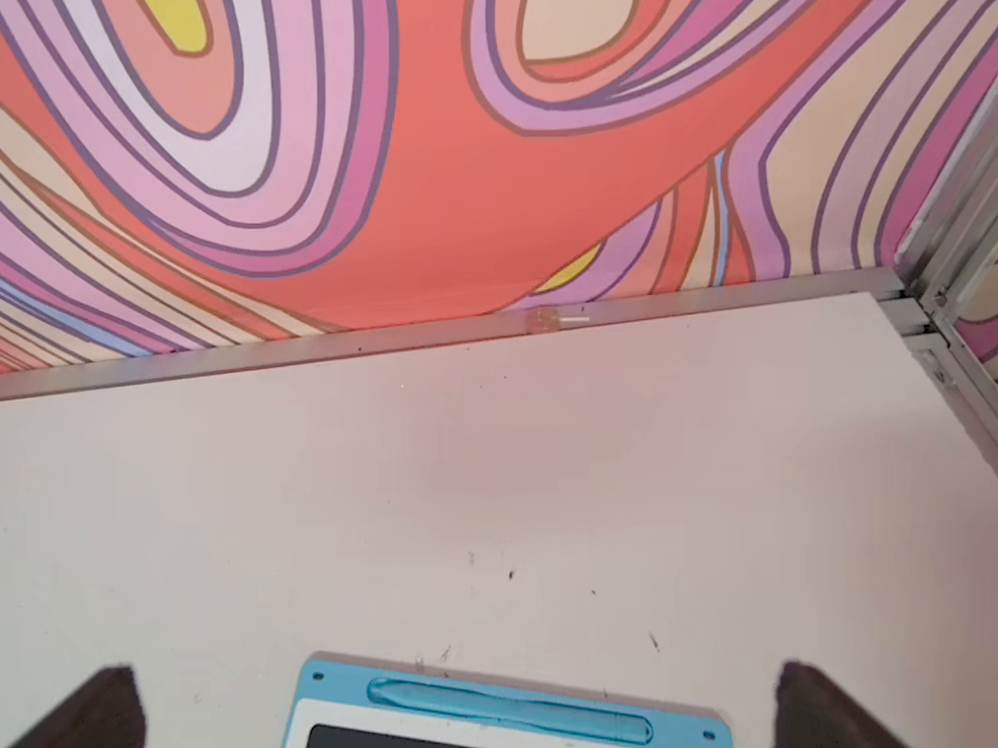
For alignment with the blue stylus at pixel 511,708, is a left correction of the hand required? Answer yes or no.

no

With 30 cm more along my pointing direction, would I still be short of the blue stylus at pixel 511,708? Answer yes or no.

no

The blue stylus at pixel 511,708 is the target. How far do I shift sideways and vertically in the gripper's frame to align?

right 1.4 cm / down 18.5 cm

